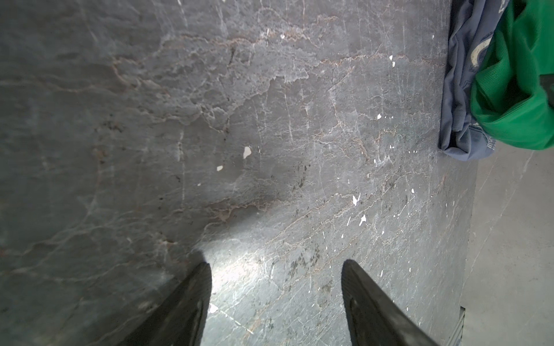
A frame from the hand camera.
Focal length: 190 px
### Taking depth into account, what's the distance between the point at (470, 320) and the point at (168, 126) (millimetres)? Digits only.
828

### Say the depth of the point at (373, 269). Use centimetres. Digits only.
19.7

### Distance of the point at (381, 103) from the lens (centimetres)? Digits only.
17.9

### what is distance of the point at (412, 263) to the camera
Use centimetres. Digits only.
25.9

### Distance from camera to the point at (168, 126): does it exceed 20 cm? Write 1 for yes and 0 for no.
0

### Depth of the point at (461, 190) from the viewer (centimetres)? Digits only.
38.5

